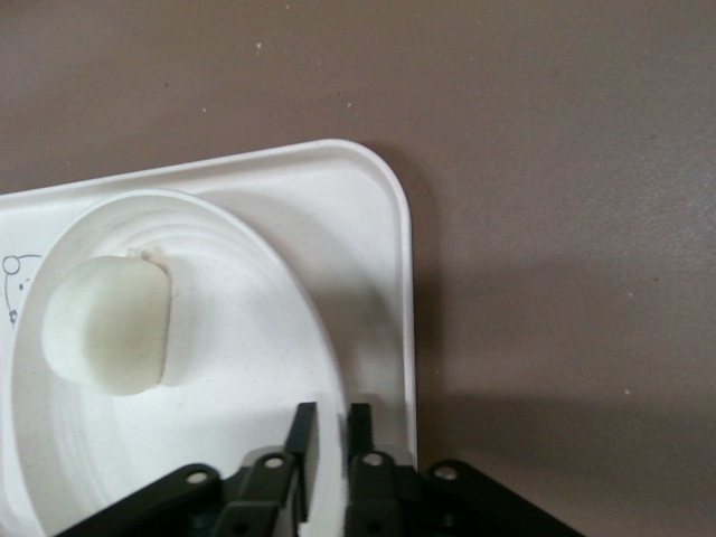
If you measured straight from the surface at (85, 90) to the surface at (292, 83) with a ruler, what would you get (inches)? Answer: 5.2 in
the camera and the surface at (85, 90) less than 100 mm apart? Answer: no
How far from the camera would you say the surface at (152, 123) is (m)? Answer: 0.217 m
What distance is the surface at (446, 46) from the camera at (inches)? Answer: 6.2 in
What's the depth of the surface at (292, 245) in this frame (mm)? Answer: 177 mm
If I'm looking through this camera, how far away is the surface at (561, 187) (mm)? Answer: 144 mm
